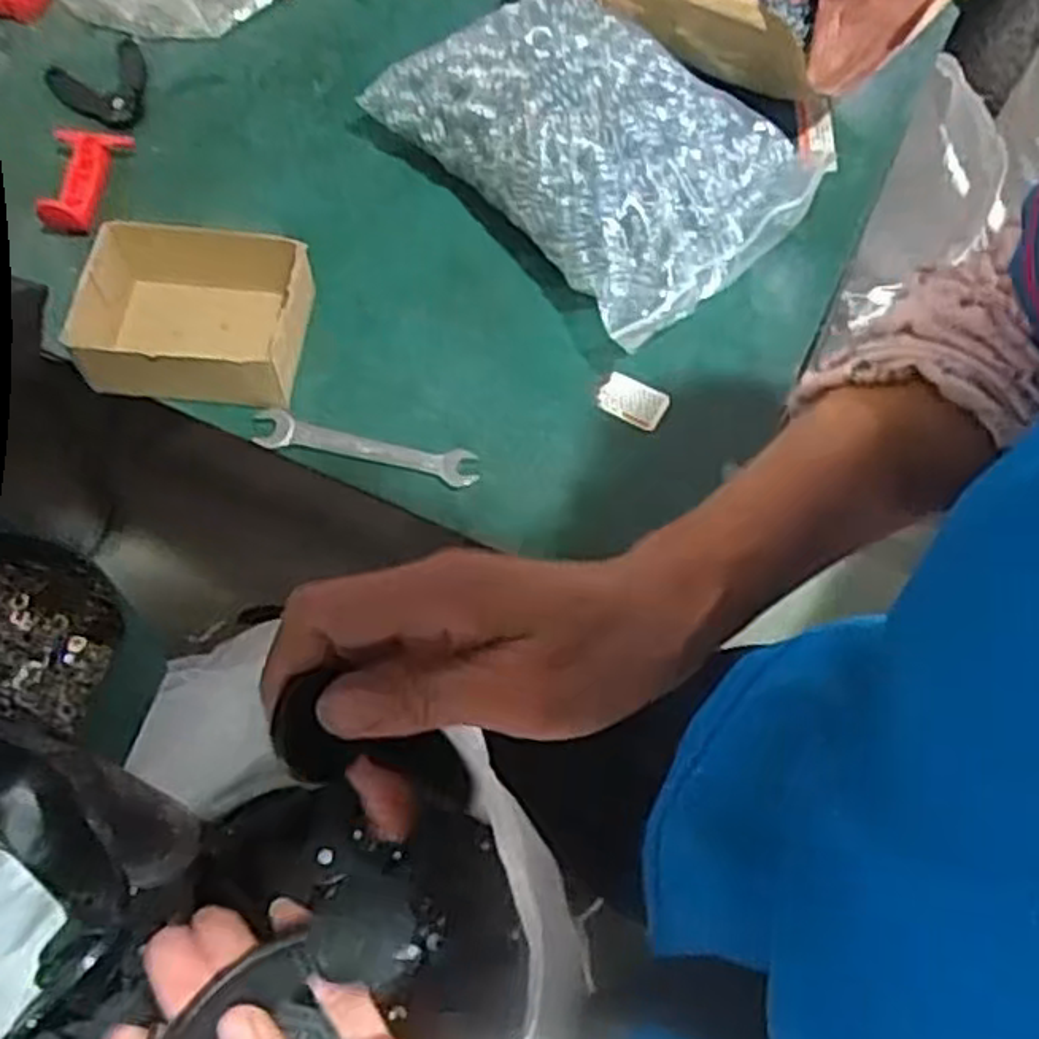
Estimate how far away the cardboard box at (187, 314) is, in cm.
60.1
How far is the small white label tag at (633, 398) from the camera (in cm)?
62.6
